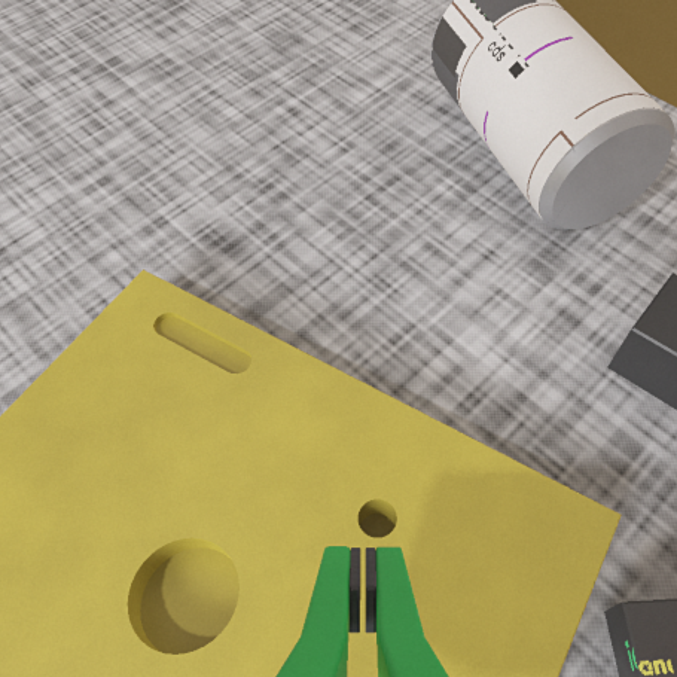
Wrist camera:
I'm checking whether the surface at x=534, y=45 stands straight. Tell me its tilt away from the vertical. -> Around 70°
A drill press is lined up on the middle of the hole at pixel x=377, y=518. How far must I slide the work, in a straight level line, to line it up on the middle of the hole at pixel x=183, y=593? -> Around 6.7 centimetres
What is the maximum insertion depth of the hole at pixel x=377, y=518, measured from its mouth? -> Around 1.7 centimetres
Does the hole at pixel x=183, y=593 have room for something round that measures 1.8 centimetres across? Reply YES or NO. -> YES
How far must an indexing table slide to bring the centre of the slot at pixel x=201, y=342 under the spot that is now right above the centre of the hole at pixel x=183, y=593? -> Around 9.7 centimetres
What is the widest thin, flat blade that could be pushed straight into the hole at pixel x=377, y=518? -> Around 1.4 centimetres
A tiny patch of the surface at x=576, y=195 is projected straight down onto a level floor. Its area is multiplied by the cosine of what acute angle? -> Around 90°
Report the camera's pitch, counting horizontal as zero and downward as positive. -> Around 57°
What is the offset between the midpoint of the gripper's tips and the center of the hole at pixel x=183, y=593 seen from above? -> Around 6.0 centimetres
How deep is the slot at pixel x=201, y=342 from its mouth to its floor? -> Around 0.3 centimetres
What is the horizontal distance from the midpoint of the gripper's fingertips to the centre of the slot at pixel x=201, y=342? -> Around 12.6 centimetres
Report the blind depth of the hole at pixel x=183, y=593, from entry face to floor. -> Around 1.3 centimetres
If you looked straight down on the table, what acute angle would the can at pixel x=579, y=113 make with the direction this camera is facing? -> Around 16°
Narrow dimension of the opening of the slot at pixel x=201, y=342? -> Around 1.2 centimetres
